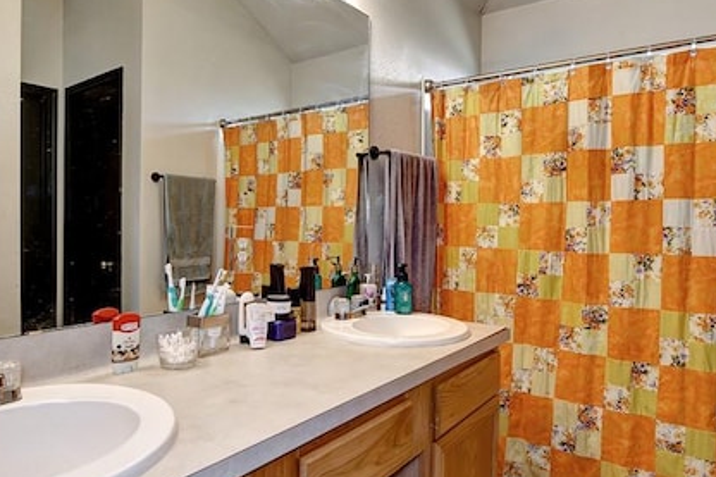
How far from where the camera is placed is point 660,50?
187 cm

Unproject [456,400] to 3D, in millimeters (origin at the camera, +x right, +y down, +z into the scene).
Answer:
(272, 449, 1467)

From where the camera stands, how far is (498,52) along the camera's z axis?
111 inches

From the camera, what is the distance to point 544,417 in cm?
216

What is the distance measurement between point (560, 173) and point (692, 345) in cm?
75

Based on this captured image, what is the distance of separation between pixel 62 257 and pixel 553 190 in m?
1.77

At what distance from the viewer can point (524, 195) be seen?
84.5 inches

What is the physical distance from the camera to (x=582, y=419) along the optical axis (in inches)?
81.8

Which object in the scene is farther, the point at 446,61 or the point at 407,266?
the point at 446,61

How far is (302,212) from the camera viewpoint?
1.74 m

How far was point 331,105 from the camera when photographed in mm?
1821

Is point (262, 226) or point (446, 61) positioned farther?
point (446, 61)

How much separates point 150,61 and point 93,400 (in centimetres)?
80

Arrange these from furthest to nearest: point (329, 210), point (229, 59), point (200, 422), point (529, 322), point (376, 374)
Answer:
point (529, 322) → point (329, 210) → point (229, 59) → point (376, 374) → point (200, 422)

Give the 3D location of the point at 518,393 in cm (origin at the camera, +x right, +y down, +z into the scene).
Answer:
(67, 64, 221)

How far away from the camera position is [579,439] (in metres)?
2.09

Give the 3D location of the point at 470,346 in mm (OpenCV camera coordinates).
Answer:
(323, 311, 1516)

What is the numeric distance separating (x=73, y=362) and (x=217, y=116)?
0.72 meters

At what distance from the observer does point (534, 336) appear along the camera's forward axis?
216 cm

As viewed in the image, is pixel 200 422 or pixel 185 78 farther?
pixel 185 78

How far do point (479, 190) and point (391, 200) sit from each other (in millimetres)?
489

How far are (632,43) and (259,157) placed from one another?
203 centimetres

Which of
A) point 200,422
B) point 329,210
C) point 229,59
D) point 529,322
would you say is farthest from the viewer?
point 529,322
